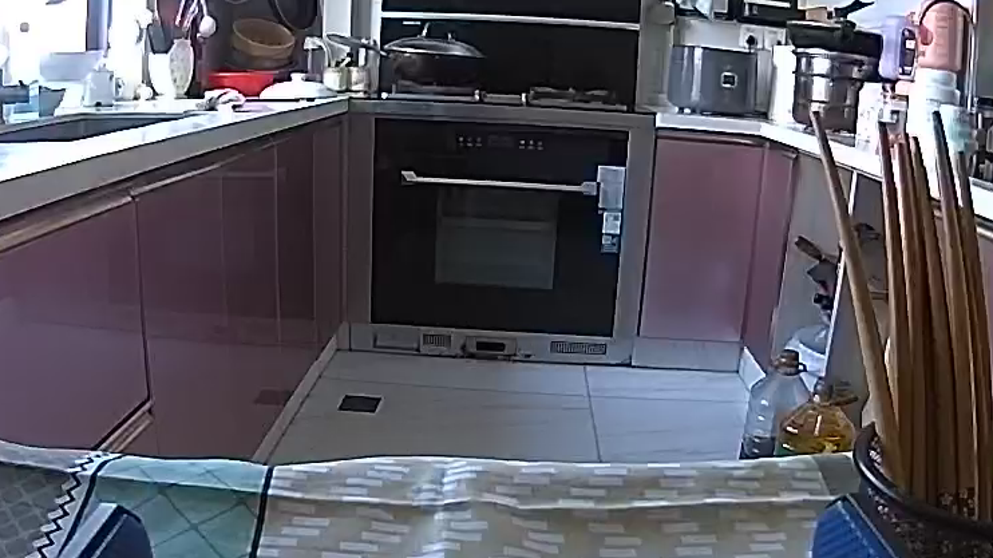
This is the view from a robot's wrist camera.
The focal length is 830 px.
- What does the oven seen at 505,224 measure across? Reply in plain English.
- 0.84m, roughly.
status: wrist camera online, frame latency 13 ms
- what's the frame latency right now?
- Frame latency is 13 ms.
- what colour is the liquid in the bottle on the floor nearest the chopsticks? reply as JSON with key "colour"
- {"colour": "yellow"}
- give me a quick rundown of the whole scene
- A U-shaped kitchen with glossy pinkish cabinets, a built-in black oven in the middle and a lidded pan on the stove above it. Counters on both sides hold cookware and other items, and two plastic bottles stand on the tiled floor at right. In the foreground there's a patterned cloth and a dark pot holding wooden chopsticks.
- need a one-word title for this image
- Kitchen
